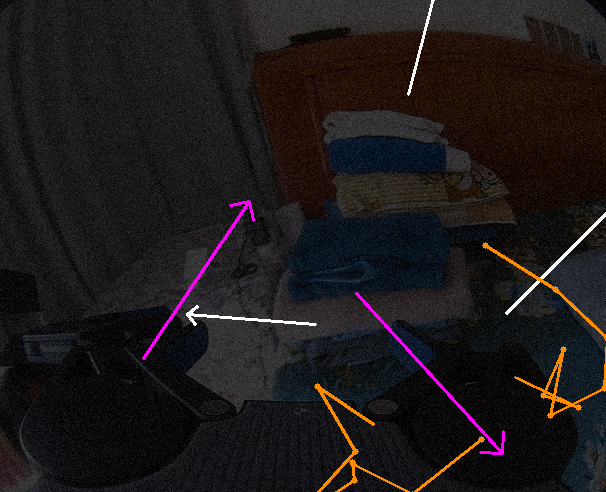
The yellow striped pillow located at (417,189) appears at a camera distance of 55.8 cm.
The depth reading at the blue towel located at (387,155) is 54.9 cm.
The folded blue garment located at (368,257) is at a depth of 42.0 cm.
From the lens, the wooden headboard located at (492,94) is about 61.8 cm away.
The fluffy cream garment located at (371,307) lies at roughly 43.1 cm from the camera.
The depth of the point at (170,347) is 9.1 cm.
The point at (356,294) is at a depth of 43.9 cm.
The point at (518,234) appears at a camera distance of 66.2 cm.
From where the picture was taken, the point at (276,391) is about 45.9 cm away.
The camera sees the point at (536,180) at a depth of 70.0 cm.
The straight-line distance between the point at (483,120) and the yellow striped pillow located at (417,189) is 42.8 cm.
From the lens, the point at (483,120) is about 65.7 cm away.
